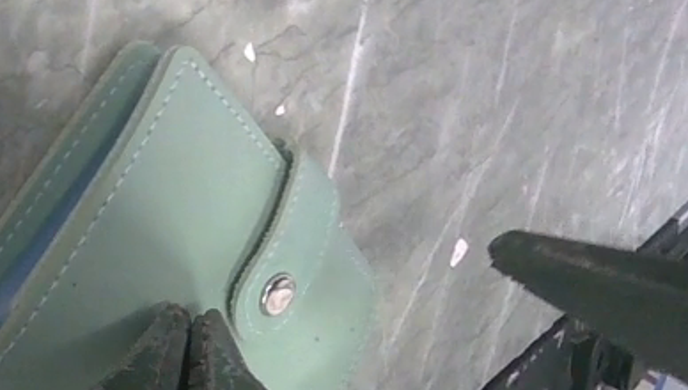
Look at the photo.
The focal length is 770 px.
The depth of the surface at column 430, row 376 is 27.9 centimeters.
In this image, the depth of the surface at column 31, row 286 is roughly 12.4 centimeters.
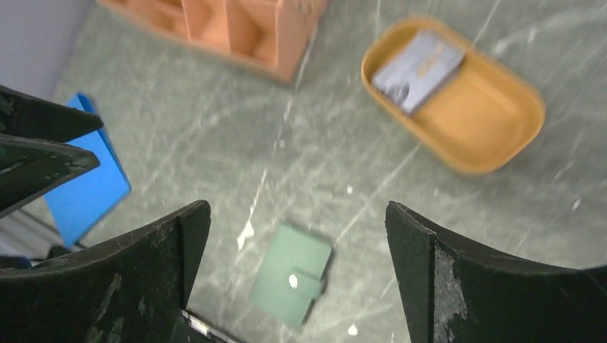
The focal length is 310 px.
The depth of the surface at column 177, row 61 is 51.3 centimeters.
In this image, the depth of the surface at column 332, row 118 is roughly 40.5 centimeters.
